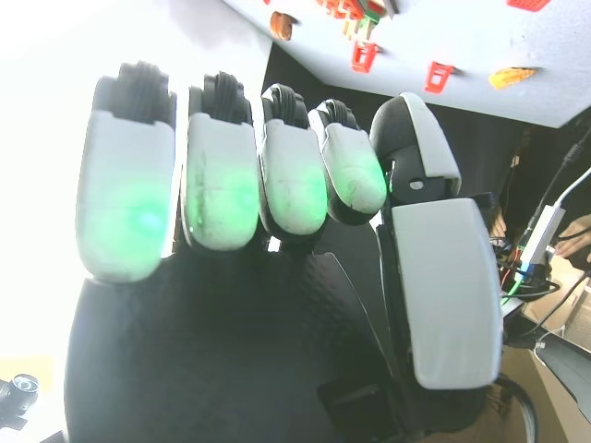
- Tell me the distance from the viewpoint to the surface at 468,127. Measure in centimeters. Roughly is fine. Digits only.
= 81
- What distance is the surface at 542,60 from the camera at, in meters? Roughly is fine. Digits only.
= 0.36
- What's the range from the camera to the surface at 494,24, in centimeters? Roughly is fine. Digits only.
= 32
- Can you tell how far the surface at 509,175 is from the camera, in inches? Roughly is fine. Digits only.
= 34
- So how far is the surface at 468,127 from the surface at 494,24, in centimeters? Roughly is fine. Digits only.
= 56
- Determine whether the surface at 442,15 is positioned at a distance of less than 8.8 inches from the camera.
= Nope
